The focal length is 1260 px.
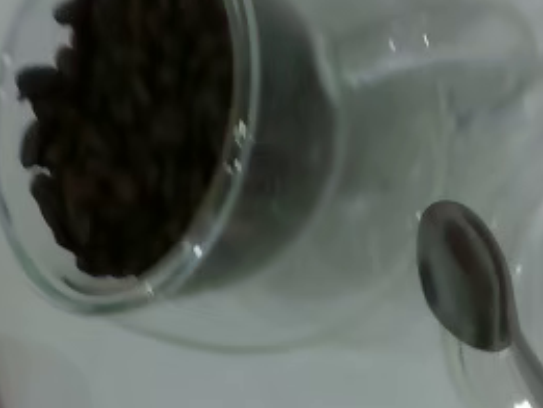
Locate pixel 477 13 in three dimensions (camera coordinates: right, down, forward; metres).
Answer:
(0.048, -0.044, 0.304)

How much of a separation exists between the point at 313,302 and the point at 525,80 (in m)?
0.08

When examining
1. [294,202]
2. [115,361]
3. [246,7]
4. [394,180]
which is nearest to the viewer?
[246,7]

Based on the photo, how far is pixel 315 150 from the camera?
0.28 m

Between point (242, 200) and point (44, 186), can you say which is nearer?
point (242, 200)

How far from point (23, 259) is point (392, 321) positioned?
0.09 meters

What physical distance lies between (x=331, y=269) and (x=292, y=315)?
0.060 ft

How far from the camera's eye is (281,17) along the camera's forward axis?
259 millimetres

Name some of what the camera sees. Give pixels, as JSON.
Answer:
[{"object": "spoon", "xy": [467, 279]}]

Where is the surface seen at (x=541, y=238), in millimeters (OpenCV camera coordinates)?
(60, 8, 287)

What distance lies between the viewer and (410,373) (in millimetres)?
306

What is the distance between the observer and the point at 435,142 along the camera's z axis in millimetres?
306

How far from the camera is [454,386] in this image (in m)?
0.30

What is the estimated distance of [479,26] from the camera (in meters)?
0.30

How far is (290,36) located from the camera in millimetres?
259

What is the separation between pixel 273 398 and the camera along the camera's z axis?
33.3 centimetres

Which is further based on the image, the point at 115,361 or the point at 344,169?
the point at 115,361

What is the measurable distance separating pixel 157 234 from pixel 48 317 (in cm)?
13.8
